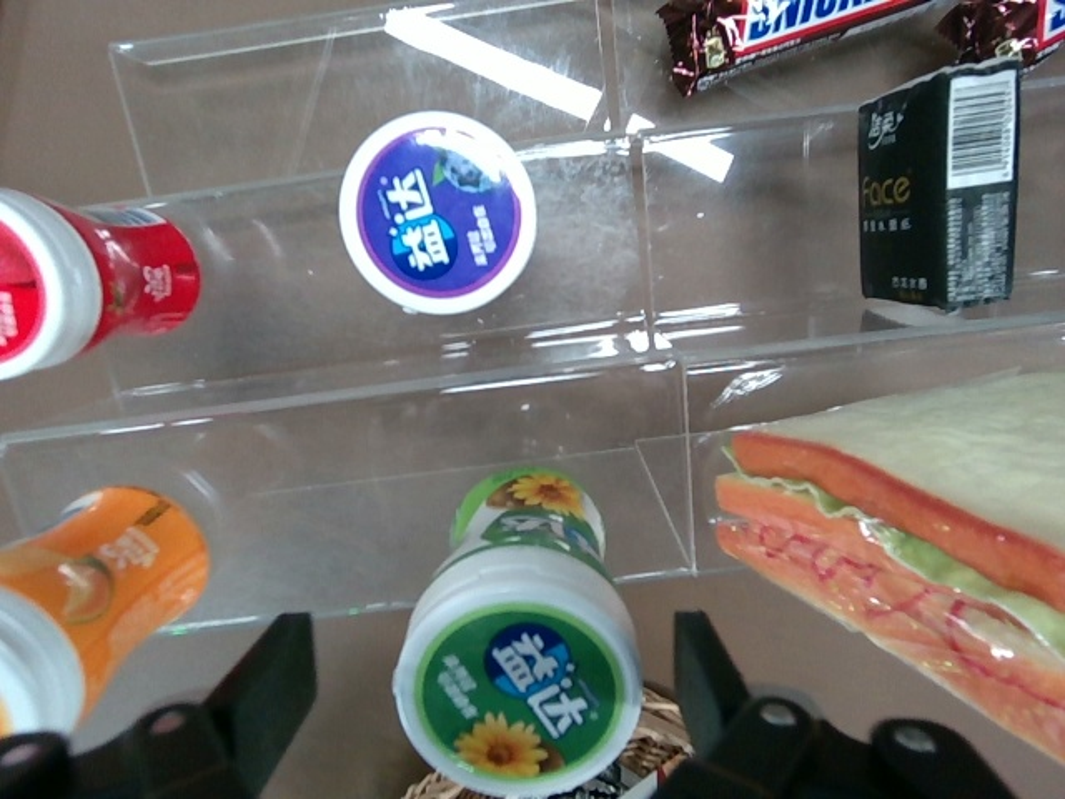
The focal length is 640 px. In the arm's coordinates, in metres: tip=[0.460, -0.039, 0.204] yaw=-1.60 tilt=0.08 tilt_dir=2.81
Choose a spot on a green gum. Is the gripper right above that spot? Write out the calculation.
Green gum: pixel (520, 653)
Where the gripper would land: (499, 620)
Gap right in the picture ≈ 0.006 m
Gap up in the picture ≈ 0.001 m
Picture right, in the arm's axes = (cos(yaw), sin(yaw)) = (cos(-1.60), sin(-1.60)) = (-0.029, -1.000)
Picture up, in the arm's axes = (-sin(yaw), cos(yaw)) = (1.000, -0.029)
Move = gap right × picture right + gap up × picture up = 0.006 × (-0.029, -1.000) + 0.001 × (1.000, -0.029) = (0.001, -0.006) m
Target = tip + move = (0.460, -0.039) + (0.001, -0.006) = (0.461, -0.045) m
Length of the move = √(0.001² + (-0.006)²) = 0.006 m
Lined up (within 0.02 m)? 0.006 < 0.02, so yes
